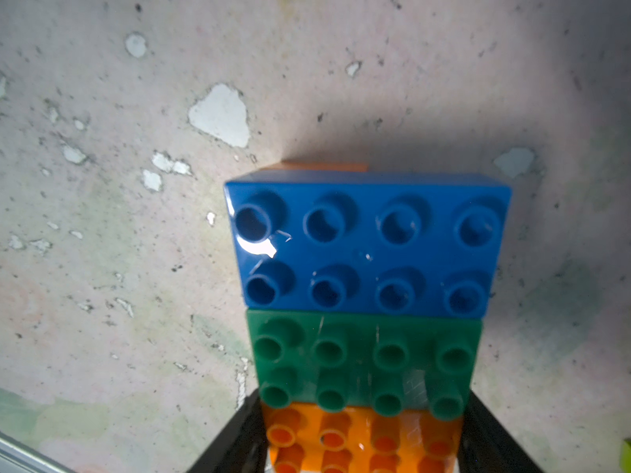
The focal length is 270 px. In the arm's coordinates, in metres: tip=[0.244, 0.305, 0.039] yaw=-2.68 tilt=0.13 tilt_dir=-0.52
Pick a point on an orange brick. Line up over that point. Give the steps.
Orange brick: pixel (365, 440)
Spot straight below the gripper: (355, 396)
Error right in the picture ≈ 0.004 m
Error up in the picture ≈ -0.002 m
Picture right, in the arm's axes = (cos(yaw), sin(yaw)) = (cos(-2.68), sin(-2.68)) = (-0.895, -0.445)
Picture up, in the arm's axes = (-sin(yaw), cos(yaw)) = (0.445, -0.895)
Move = error right × picture right + error up × picture up = 0.004 × (-0.895, -0.445) + (-0.002) × (0.445, -0.895) = (-0.004, 0.000) m
Goal = tip + move = (0.244, 0.305) + (-0.004, 0.000) = (0.240, 0.305) m
Length of the move = √((-0.004)² + 0.000²) = 0.004 m
Lined up before moving (within 0.02 m)? 0.004 < 0.02, so yes
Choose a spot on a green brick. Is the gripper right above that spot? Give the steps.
Green brick: pixel (365, 360)
Spot straight below the gripper: (355, 396)
Error right in the picture ≈ 0.003 m
Error up in the picture ≈ 0.026 m
Picture right, in the arm's axes = (cos(yaw), sin(yaw)) = (cos(-2.68), sin(-2.68)) = (-0.895, -0.445)
Picture up, in the arm's axes = (-sin(yaw), cos(yaw)) = (0.445, -0.895)
Move = error right × picture right + error up × picture up = 0.003 × (-0.895, -0.445) + 0.026 × (0.445, -0.895) = (0.009, -0.025) m
Goal = tip + move = (0.244, 0.305) + (0.009, -0.025) = (0.253, 0.280) m
Length of the move = √(0.009² + (-0.025)²) = 0.027 m
Lined up (within 0.02 m)? 0.027 ≥ 0.02, so no
